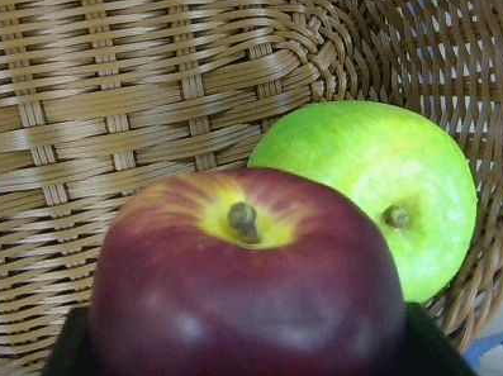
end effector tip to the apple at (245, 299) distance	46 mm.
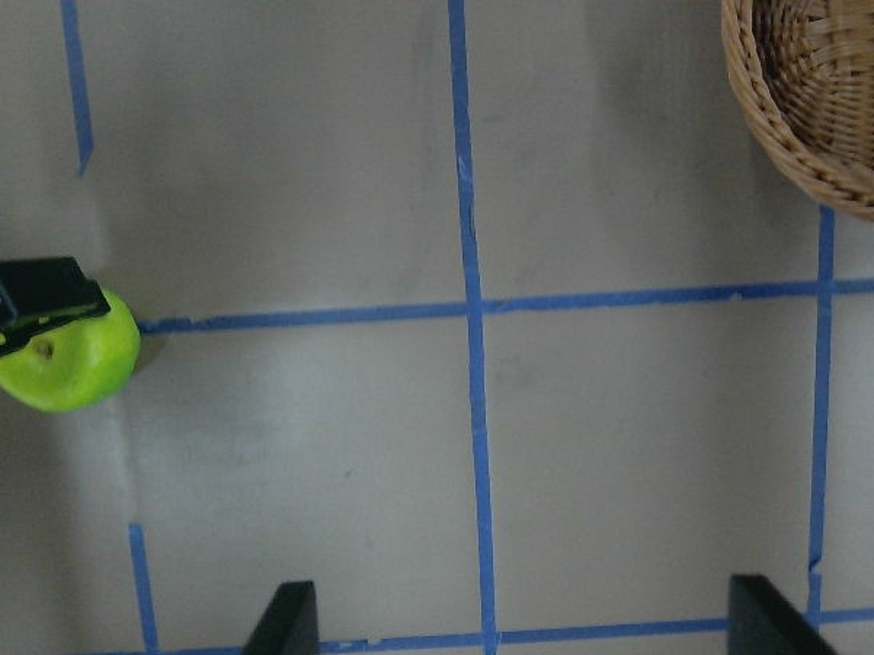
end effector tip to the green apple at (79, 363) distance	333 mm.
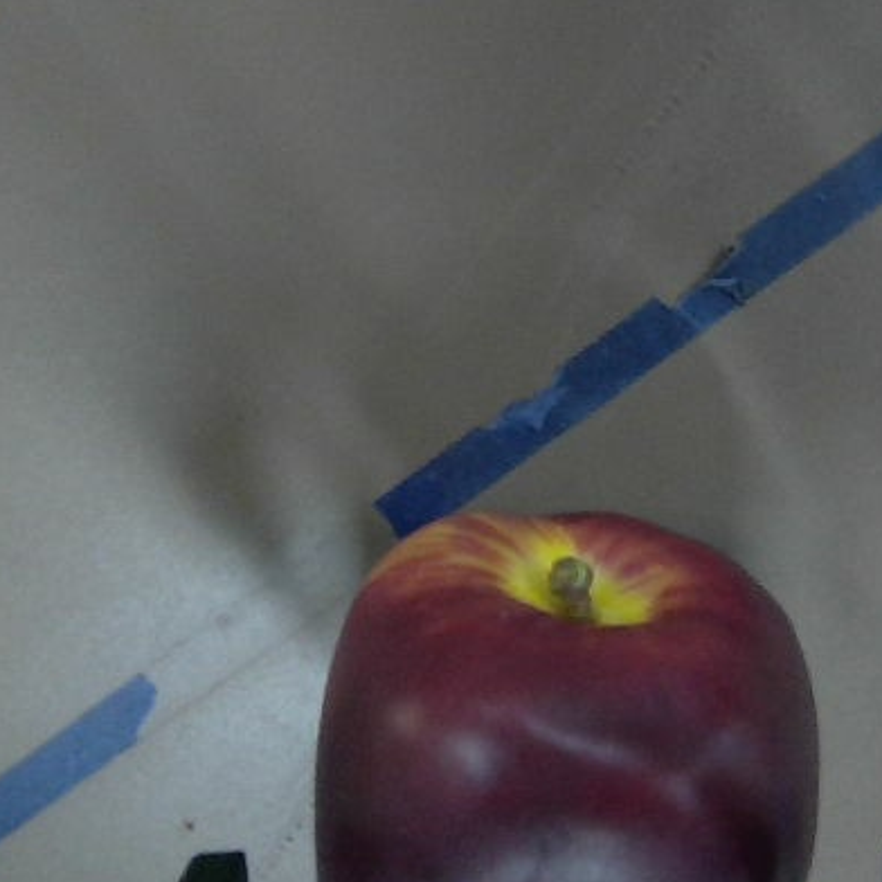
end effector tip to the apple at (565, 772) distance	40 mm.
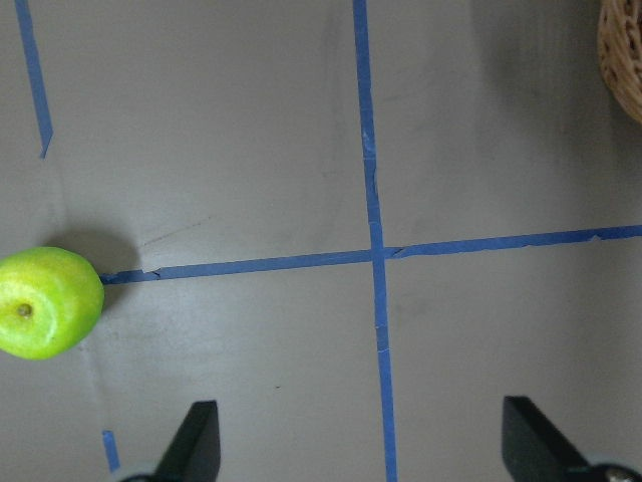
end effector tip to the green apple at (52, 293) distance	252 mm.
